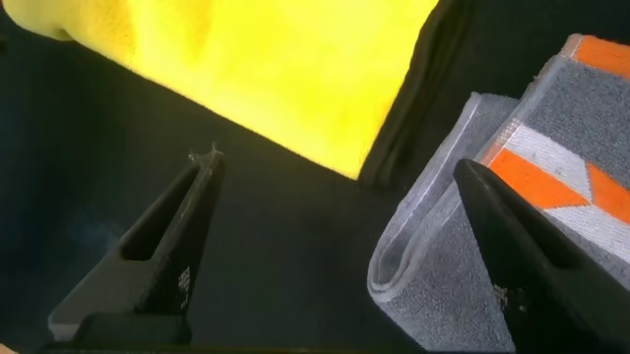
Would the spot at (503,264) be farther from the viewpoint than the spot at (310,340)? True or false?
Answer:
False
How far is the spot at (503,264) to the spot at (352,273)? Roughly is fine.
Answer:
approx 14 cm
Taking depth into account, what's the distance between the spot at (208,294) and the spot at (310,340)? Roughly is fine.
Answer:
The distance is about 8 cm.
How far away from the viewer does the spot at (598,47) sit? Roughly is fine.
Answer:
17 cm from the camera.
Depth to the spot at (352,273), please. Roughly is fine.
Answer:
22 cm, roughly.
